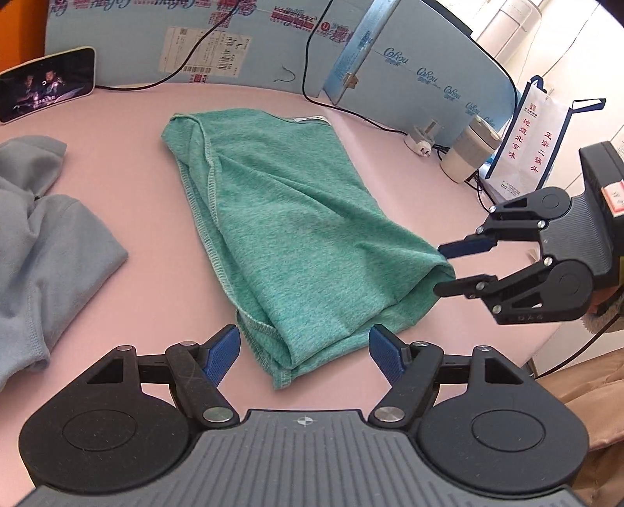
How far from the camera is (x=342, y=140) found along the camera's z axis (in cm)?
43.5

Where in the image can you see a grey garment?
(46, 233)

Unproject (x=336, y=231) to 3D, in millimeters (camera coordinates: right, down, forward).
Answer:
(31, -26, 271)

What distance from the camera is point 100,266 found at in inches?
6.73

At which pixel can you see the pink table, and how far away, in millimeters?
[116, 155], 239 millimeters

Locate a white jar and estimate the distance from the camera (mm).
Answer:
[468,155], 506 mm

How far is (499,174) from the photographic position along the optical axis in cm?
60.0

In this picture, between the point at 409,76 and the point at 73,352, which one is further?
the point at 409,76

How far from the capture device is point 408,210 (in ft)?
1.31

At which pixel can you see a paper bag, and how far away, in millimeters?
(526, 144), 513 millimeters

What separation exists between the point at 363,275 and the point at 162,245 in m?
0.17

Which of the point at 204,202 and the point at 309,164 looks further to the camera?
the point at 309,164

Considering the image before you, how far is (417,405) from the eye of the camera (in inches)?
2.40

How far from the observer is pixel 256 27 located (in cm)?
32.2

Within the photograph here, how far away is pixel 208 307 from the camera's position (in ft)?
0.67

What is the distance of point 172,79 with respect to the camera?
1.118ft

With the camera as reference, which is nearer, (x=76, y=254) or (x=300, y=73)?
(x=76, y=254)

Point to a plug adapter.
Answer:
(422, 145)

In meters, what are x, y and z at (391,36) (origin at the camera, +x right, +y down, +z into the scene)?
(0.157, -0.396, 0.386)

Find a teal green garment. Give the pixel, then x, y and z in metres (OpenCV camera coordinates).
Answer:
(293,218), at (-0.009, -0.036, 0.248)

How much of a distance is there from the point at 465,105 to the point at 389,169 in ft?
1.09

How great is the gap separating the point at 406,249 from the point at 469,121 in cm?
54.9

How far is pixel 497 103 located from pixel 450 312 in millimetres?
592
